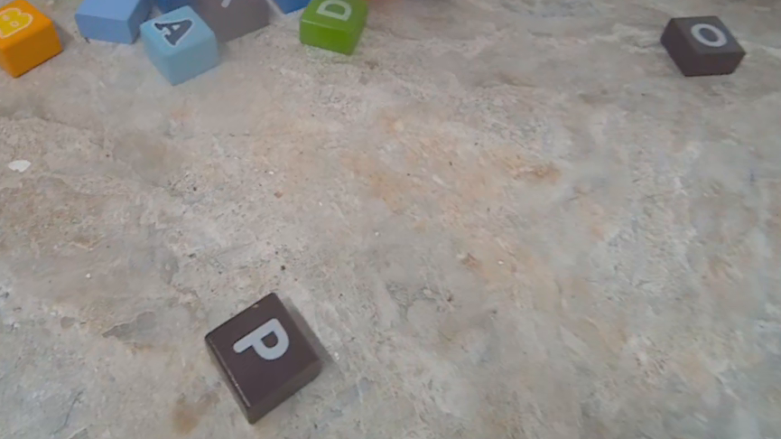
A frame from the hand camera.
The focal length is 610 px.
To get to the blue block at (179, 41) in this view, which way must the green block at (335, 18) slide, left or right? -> Left.
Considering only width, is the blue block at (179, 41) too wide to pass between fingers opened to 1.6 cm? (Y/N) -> Y.
